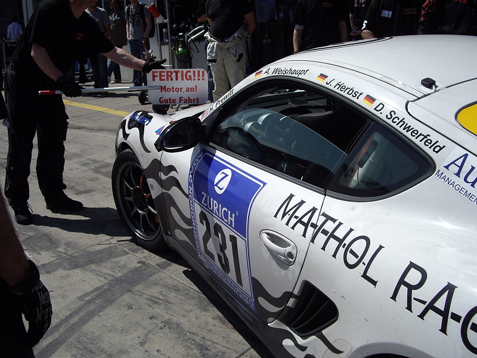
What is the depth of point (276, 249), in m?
1.683
